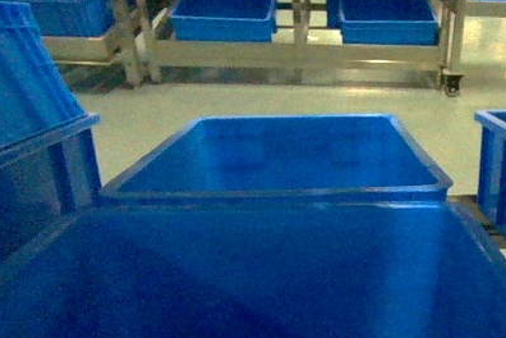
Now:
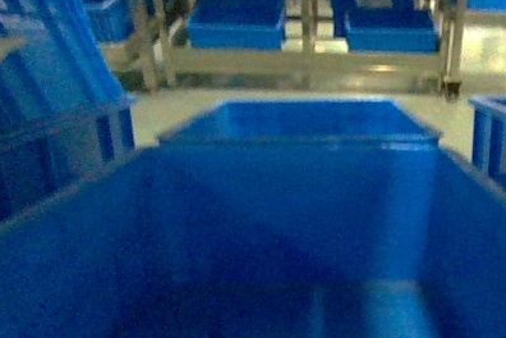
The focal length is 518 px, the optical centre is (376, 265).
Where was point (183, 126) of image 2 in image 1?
[140, 165]
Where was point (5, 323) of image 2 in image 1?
out of view
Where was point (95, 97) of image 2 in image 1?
[42, 123]
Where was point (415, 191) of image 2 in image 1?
[419, 257]
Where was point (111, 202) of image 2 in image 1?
[22, 307]
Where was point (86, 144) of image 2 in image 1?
[33, 179]
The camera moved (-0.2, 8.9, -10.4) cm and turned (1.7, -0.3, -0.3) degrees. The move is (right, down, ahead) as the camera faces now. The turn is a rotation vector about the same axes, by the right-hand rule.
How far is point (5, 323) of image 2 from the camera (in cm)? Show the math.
In image 1: out of view, so can't triangulate
Estimated depth ≈ 29.1 cm
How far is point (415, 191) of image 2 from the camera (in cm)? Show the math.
In image 1: (419, 257)
Lens distortion: small
Corrected for the turn = (419, 257) rotated by (-1.7, 0.3, 0.3) degrees = (422, 273)
Parallax in y = 273 - 191 = 82 px
Pixels from centre = 273 - 265 = 8 px
Depth = (focal length * move down - pixels from centre * move ahead) / parallax = (518 * 8.9 - 8 * (-10.4)) / 82 = (4610.2 - (-83.2)) / 82 = 4693.4 / 82 = 57.2 cm
